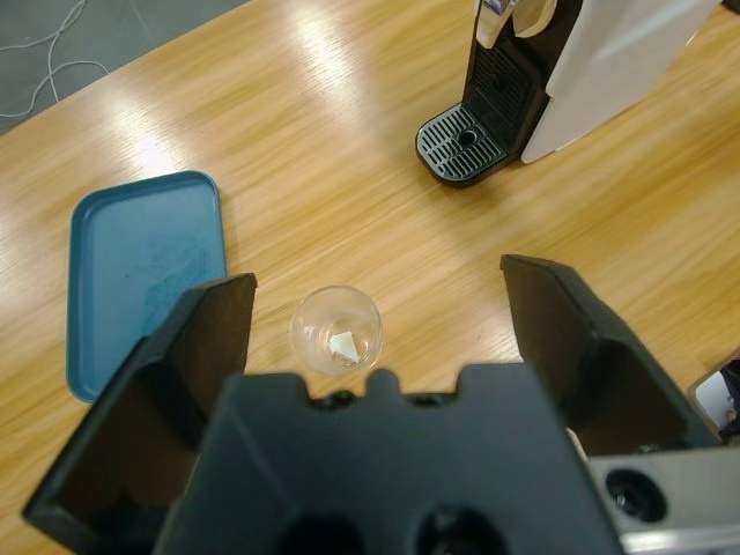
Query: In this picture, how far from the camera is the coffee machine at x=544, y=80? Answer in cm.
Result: Around 27.0 centimetres.
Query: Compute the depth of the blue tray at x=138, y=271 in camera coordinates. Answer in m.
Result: The depth is 0.377 metres.
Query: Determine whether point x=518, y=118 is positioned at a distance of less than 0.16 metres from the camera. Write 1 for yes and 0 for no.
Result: 0
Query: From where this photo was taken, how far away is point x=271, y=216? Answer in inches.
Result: It's roughly 15.2 inches from the lens.
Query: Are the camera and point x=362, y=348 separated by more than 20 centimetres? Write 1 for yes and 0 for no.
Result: 1
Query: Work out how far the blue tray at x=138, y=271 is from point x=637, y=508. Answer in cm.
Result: 45.0 centimetres
